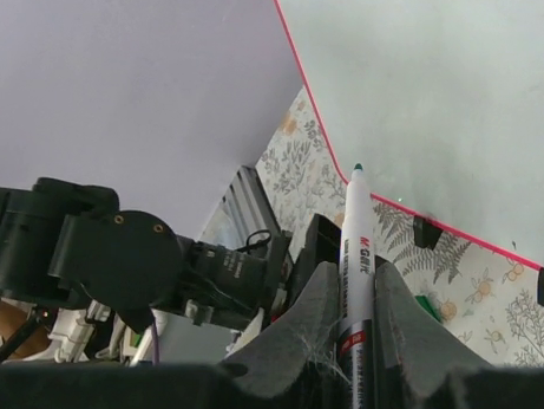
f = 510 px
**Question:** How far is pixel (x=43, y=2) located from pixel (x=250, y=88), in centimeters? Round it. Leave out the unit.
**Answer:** 31

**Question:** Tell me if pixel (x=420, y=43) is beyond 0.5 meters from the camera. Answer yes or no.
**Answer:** No

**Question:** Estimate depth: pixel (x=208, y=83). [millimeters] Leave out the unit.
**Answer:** 865

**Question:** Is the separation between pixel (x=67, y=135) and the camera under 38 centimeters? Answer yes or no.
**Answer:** No

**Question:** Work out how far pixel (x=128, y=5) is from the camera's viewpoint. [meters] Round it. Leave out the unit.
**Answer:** 0.77

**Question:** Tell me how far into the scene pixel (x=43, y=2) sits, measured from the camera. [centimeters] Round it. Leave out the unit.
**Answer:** 75

